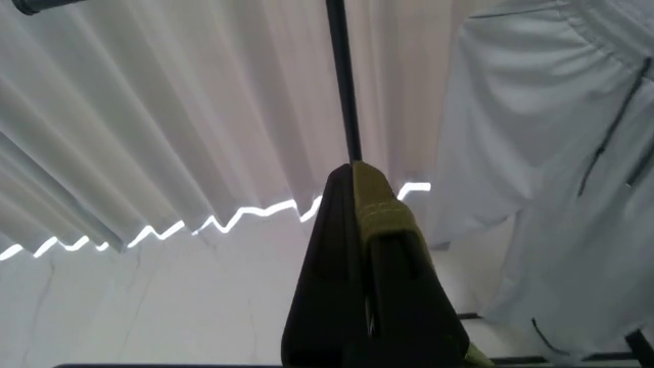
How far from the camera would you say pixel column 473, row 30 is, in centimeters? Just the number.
51.7
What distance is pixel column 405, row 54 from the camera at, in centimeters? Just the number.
105.8
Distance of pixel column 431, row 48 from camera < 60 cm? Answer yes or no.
No
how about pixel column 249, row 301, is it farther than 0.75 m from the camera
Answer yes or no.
Yes
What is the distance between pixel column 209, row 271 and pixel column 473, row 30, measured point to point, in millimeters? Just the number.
1300
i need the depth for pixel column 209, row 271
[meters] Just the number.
1.412
